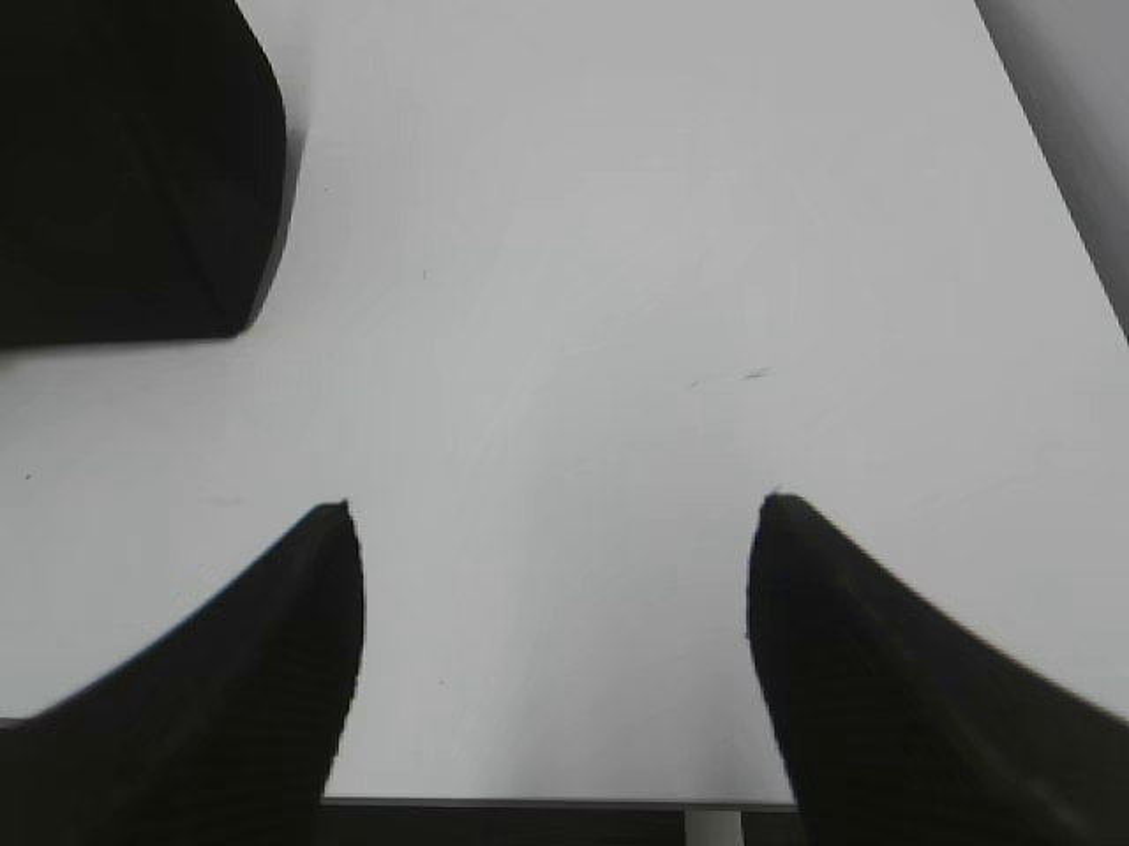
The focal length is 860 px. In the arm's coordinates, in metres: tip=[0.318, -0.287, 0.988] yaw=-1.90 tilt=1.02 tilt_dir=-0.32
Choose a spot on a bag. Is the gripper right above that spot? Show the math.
Bag: at (124, 177)
Spot straight below the gripper: (567, 812)
Error right in the picture ≈ -0.150 m
Error up in the picture ≈ 0.190 m
Picture right, in the arm's axes = (cos(yaw), sin(yaw)) = (cos(-1.90), sin(-1.90)) = (-0.323, -0.946)
Picture up, in the arm's axes = (-sin(yaw), cos(yaw)) = (0.946, -0.323)
Move = error right · picture right + error up · picture up = -0.150 · (-0.323, -0.946) + 0.190 · (0.946, -0.323) = (0.228, 0.081) m
Target = tip + move = (0.318, -0.287) + (0.228, 0.081) = (0.546, -0.206) m
Distance to move = √(0.228² + 0.081²) = 0.242 m
Lined up (within 0.02 m)? 0.242 ≥ 0.02, so no
